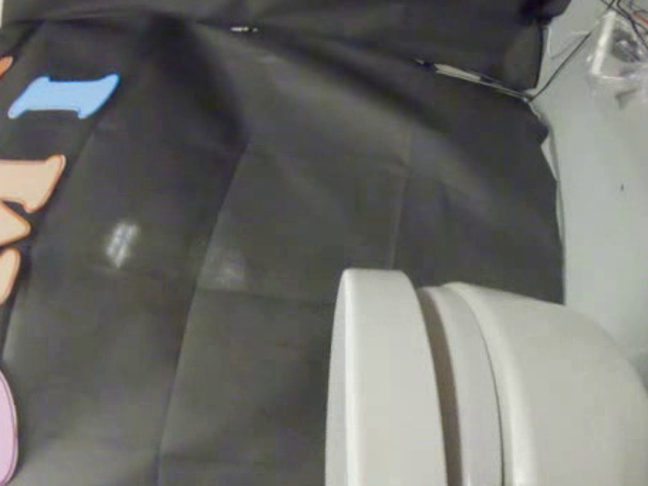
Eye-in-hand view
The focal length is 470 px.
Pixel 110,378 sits 656 millimeters from the camera.
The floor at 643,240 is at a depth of 535 millimeters.
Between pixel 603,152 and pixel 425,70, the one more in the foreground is pixel 603,152.
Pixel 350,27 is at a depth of 1066 millimeters.
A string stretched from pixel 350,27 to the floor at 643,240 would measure 903 millimeters.
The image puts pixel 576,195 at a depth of 779 millimeters.
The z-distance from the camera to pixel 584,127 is 791 millimeters.
